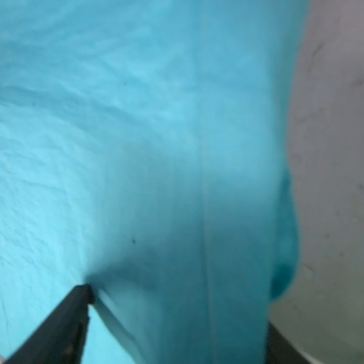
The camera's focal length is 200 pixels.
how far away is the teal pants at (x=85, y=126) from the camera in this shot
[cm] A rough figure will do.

7 cm

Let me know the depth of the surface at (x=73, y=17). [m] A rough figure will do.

0.06 m

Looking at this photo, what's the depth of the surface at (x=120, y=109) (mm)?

62 mm

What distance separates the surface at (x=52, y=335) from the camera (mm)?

60 mm

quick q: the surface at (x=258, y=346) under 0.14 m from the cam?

Yes

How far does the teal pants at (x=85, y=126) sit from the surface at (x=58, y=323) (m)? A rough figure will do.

0.06 m

